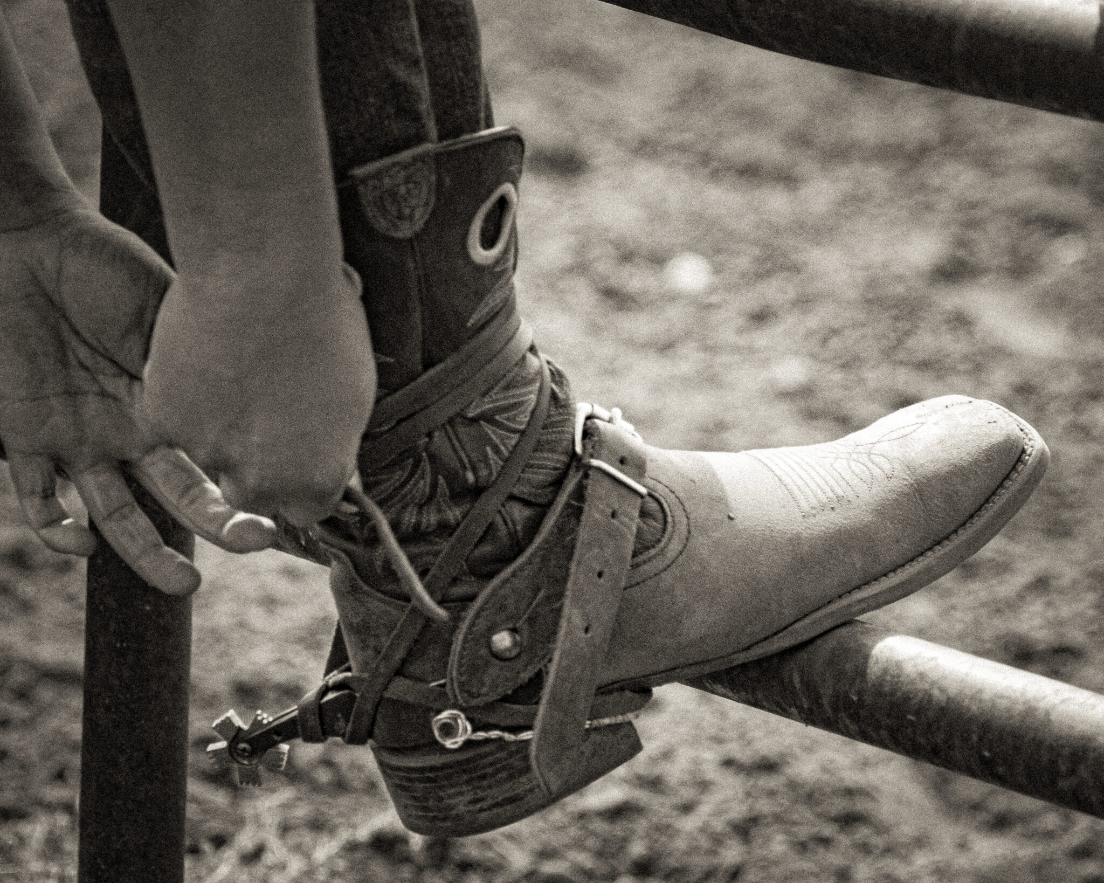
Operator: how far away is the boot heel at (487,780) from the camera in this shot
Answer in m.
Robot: approximately 0.899 m
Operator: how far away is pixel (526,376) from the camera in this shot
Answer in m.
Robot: approximately 0.874 m
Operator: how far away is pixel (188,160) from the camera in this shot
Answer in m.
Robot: approximately 0.741 m
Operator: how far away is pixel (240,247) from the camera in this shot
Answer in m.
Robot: approximately 0.745 m
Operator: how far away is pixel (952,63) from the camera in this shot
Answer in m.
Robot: approximately 0.812 m
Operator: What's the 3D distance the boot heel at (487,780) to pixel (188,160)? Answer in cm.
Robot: approximately 29.1 cm
